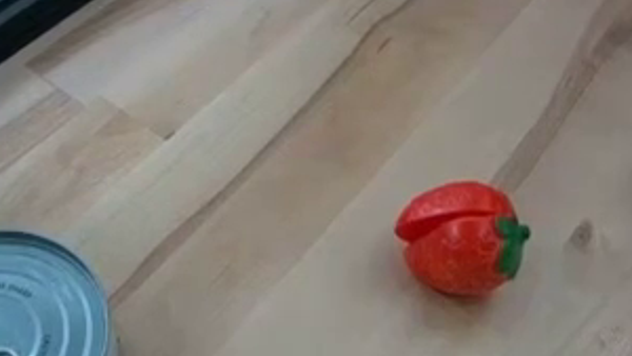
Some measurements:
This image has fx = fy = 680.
width of the small red tomato at pixel 466,236? A rough figure will do.
Maybe 45 millimetres.
Find the depth of the small red tomato at pixel 466,236. A rough figure will do.
The depth is 258 millimetres.
